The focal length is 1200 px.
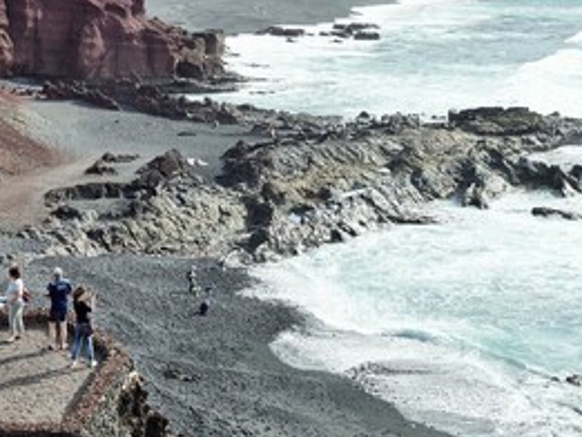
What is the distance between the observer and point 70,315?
19.4m

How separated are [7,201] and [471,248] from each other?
1597cm

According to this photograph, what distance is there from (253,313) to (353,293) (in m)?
4.06

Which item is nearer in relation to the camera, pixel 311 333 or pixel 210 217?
pixel 311 333

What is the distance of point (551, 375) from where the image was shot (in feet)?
102

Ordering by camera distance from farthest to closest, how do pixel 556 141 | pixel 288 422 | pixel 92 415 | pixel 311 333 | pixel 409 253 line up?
pixel 556 141 → pixel 409 253 → pixel 311 333 → pixel 288 422 → pixel 92 415

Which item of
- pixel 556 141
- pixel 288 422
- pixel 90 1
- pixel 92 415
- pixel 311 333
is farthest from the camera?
pixel 90 1

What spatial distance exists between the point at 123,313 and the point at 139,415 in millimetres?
13900

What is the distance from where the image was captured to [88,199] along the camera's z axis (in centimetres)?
4238

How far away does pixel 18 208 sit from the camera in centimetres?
3987

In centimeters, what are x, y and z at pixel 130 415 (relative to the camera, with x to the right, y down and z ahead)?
(-244, 299, 1814)

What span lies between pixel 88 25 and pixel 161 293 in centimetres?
4012

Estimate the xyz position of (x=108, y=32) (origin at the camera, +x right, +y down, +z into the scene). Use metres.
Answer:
(-11.16, -11.39, 72.24)

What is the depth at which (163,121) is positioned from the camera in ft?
193

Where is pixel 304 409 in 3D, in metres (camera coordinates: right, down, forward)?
(0.29, 4.42, 28.14)

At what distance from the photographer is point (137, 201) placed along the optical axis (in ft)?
136

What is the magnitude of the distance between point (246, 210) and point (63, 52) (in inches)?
1249

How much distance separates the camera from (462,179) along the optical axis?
4926cm

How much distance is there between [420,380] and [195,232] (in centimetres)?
1277

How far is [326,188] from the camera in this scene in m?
45.2

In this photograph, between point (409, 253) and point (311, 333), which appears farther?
point (409, 253)

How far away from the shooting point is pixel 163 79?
73.4 meters

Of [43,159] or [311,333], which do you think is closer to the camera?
[311,333]
